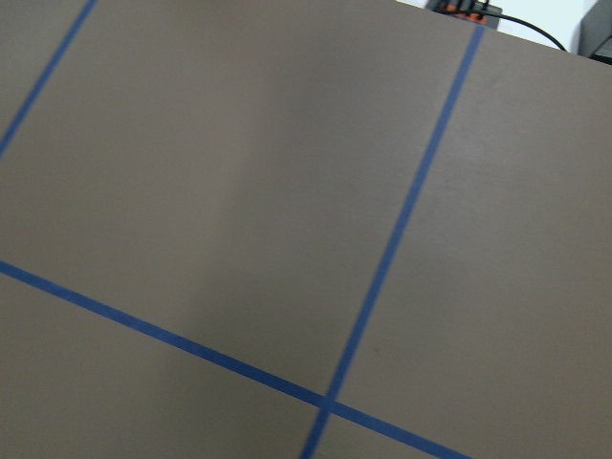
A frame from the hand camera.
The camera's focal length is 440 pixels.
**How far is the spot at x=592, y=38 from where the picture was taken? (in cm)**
51.7 centimeters

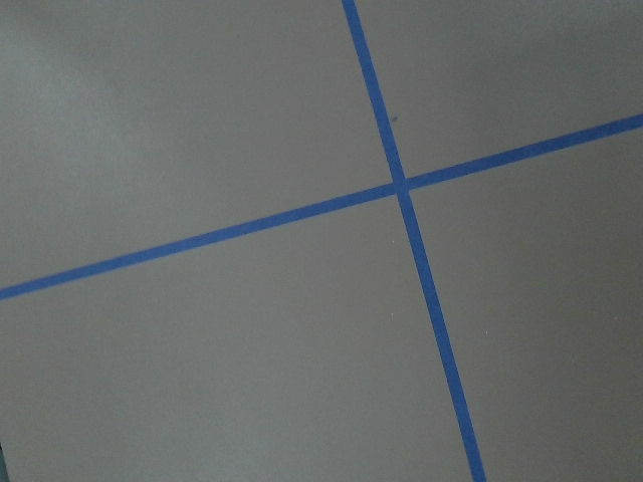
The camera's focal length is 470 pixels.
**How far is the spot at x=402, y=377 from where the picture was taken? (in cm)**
37.9 centimeters

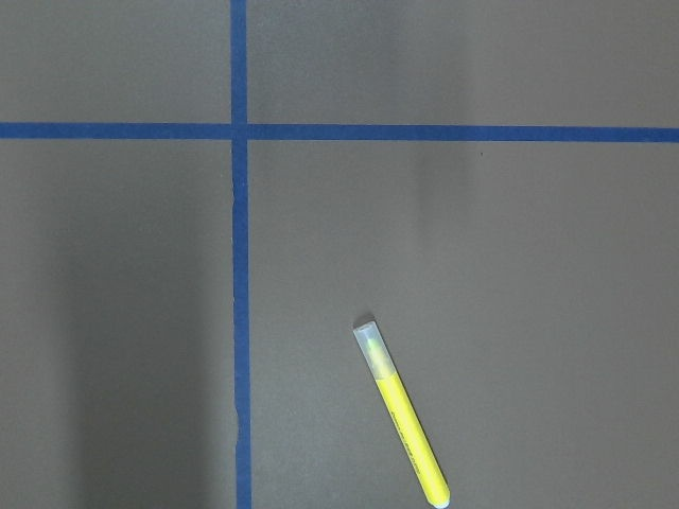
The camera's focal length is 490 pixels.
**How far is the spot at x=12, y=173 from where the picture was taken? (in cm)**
30.7 centimeters

